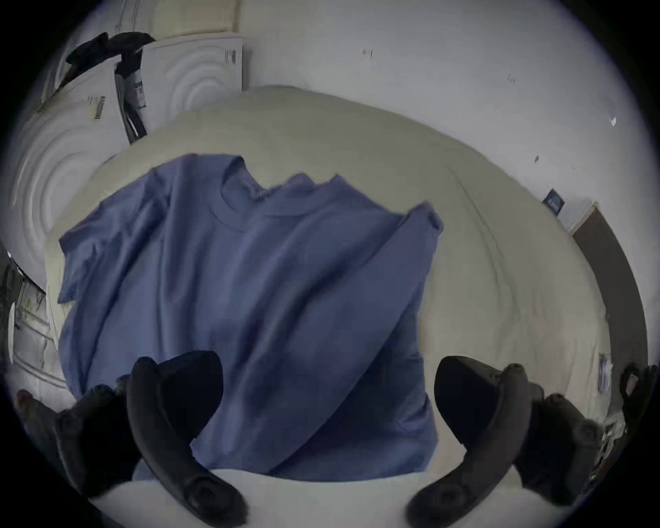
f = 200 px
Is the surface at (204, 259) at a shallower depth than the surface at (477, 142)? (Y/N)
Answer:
Y
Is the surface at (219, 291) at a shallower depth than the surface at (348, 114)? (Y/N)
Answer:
Y
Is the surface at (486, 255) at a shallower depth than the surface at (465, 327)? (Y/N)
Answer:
N
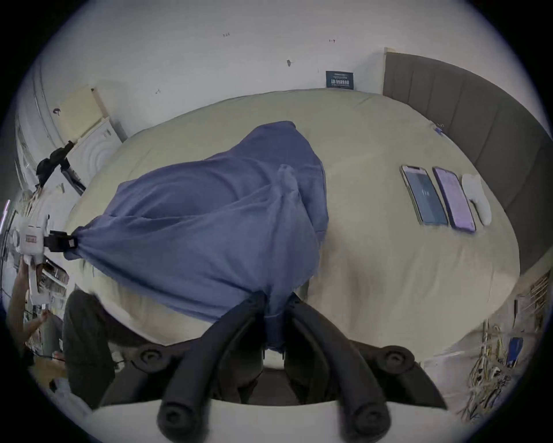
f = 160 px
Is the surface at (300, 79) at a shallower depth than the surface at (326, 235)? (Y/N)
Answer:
N
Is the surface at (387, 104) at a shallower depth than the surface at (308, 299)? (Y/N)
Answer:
N
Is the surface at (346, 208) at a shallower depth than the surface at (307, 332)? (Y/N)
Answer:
N
